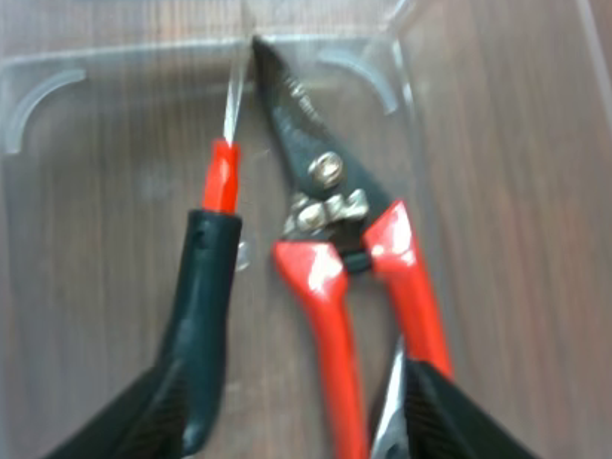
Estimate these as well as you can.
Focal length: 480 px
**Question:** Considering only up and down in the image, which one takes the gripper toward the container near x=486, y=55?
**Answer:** up

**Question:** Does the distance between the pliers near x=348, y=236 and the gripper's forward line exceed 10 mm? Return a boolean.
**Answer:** true

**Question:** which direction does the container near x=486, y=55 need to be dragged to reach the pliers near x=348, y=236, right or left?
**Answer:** left

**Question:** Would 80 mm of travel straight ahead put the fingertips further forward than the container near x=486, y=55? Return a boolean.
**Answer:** false

